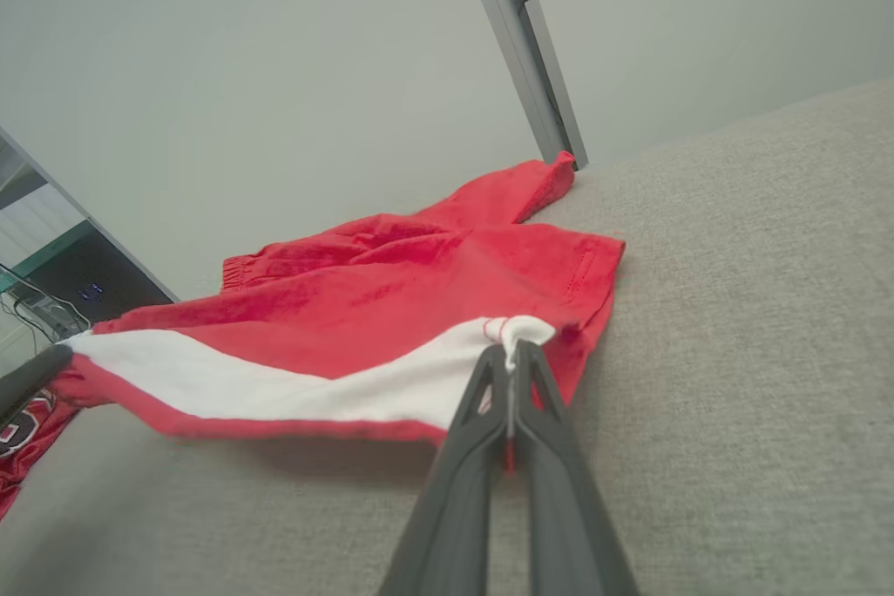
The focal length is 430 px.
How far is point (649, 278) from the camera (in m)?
0.193
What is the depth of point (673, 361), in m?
0.154
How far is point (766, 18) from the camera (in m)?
0.495
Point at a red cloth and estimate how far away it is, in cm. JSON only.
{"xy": [342, 333], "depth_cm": 21.7}
